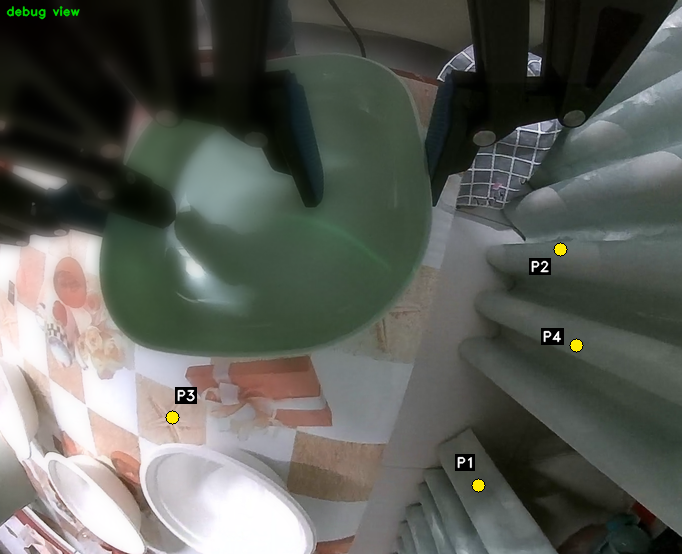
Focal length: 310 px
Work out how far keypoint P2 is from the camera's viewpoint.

Close to 463 mm.

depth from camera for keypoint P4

Somewhere near 377 mm.

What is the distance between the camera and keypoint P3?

Keypoint P3 sits about 198 mm away.

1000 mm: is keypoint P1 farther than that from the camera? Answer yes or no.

no

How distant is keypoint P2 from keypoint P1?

553 mm or so.

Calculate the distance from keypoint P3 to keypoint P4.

I'd say 528 mm.

